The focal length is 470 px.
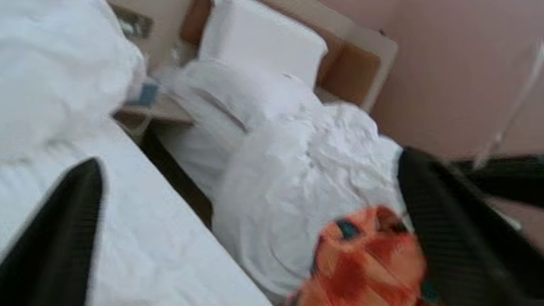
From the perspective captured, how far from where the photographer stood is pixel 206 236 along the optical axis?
0.915 meters

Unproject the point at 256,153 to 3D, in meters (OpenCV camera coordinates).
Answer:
(-0.055, 0.002, 1.506)

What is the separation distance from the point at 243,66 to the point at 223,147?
421 millimetres

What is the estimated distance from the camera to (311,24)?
8.799 ft

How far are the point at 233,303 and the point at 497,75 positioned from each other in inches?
91.41

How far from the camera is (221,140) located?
5.691 feet

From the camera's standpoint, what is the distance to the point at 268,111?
5.644 feet

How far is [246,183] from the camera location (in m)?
1.430

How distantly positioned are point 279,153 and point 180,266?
0.743 meters

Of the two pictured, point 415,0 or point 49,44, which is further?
point 415,0

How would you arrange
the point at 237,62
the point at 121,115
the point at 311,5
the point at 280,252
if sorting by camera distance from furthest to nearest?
the point at 311,5 > the point at 237,62 > the point at 121,115 > the point at 280,252

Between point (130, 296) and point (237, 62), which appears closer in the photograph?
point (130, 296)

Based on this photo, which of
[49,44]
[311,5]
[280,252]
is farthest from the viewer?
[311,5]

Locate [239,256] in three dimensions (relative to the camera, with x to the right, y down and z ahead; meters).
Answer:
(-0.098, 0.298, 1.321)

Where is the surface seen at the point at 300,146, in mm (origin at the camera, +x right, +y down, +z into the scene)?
(86, -18, 1555)

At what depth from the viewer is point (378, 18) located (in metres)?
2.994

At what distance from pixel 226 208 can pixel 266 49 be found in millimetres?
1105

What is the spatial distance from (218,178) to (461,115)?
5.213 ft

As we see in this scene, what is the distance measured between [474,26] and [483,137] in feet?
1.982

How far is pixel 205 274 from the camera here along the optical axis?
31.33 inches

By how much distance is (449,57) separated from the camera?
2.769 meters

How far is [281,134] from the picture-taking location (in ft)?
5.137
